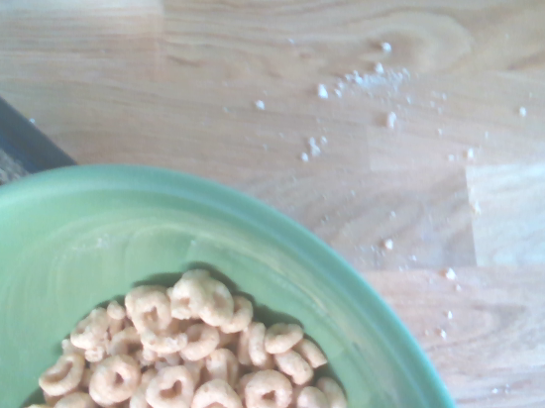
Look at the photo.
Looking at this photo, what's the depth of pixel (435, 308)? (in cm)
28.4 centimetres
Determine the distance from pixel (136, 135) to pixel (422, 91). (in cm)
14.1 centimetres
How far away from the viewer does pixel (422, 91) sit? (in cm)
29.9 centimetres
